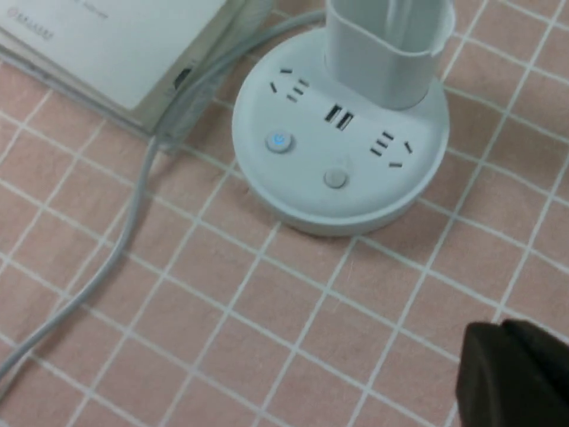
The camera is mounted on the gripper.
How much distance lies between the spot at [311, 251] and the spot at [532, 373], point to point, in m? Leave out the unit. 0.252
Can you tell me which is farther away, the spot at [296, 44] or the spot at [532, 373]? spot at [296, 44]
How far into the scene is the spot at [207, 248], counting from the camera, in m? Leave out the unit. 0.344
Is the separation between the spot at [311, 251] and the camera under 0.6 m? Yes
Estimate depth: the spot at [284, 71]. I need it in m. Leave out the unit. 0.343
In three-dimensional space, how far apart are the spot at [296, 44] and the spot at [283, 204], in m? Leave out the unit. 0.107
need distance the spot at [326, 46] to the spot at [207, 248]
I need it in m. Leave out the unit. 0.144
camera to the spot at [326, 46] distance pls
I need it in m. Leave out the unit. 0.324
